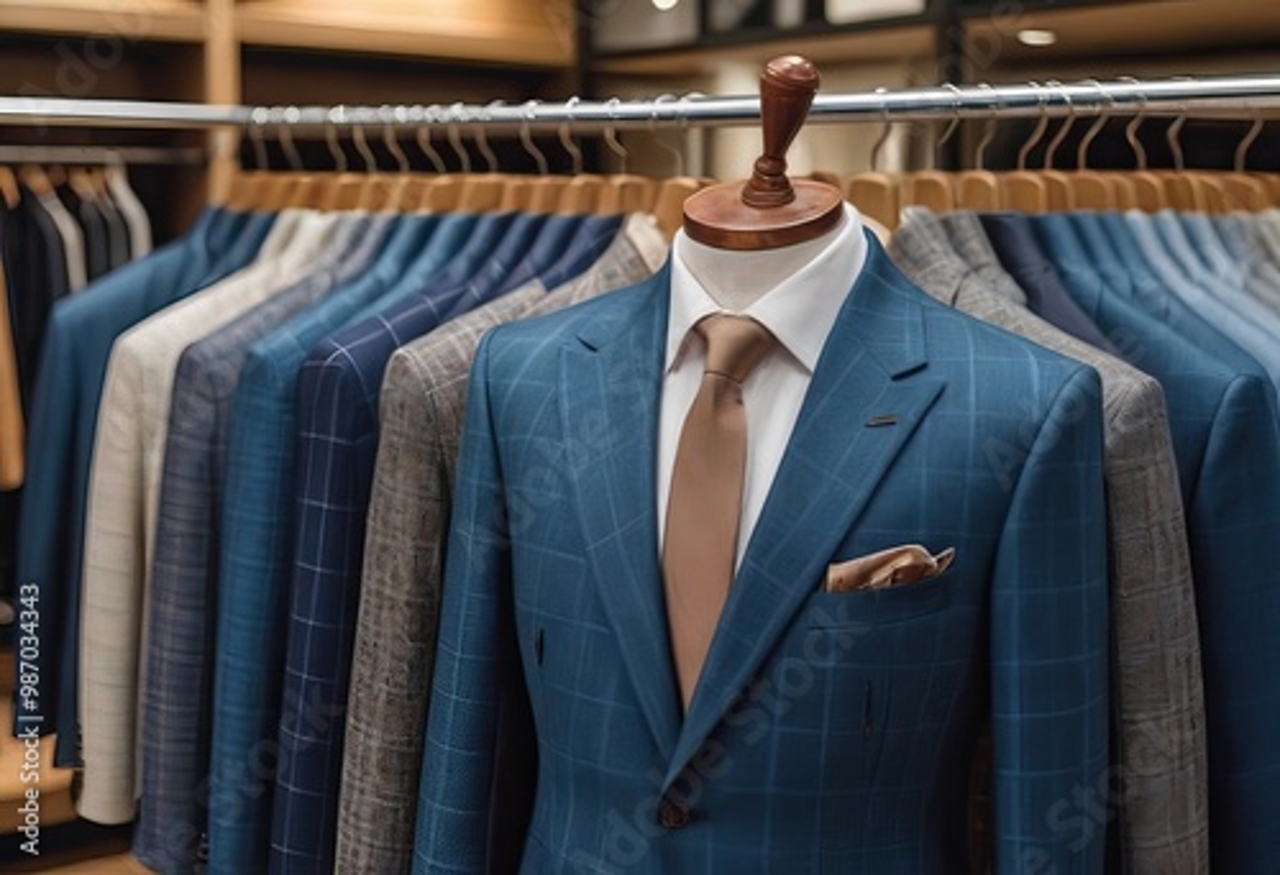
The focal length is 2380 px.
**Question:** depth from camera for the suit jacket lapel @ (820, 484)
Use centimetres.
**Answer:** 185

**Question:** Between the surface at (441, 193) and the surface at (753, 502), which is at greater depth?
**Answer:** surface at (441, 193)

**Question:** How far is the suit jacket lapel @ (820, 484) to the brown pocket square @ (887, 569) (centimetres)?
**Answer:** 8

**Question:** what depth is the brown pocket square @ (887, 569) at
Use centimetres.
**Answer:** 182

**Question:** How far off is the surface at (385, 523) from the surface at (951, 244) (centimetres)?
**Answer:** 57

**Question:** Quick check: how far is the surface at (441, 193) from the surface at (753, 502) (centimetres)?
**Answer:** 89

